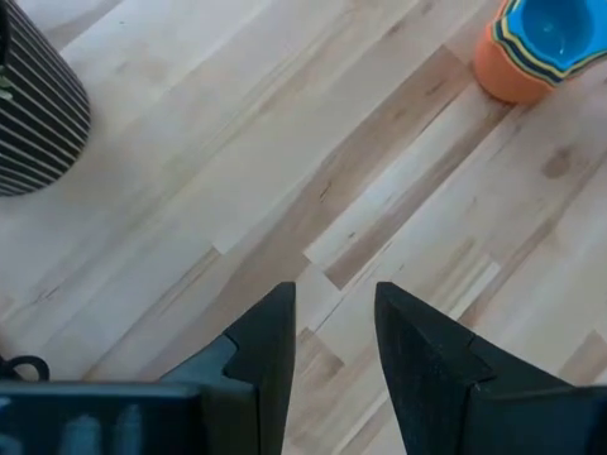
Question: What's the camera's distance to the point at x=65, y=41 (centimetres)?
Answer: 35 centimetres

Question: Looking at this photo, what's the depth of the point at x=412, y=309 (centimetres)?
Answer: 9 centimetres

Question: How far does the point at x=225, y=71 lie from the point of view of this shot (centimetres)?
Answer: 36 centimetres

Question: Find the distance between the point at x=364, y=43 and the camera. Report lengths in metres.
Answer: 0.37 metres

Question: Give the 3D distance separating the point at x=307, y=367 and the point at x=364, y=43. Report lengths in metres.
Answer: 0.29 metres

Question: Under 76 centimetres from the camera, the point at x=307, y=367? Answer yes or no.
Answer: yes

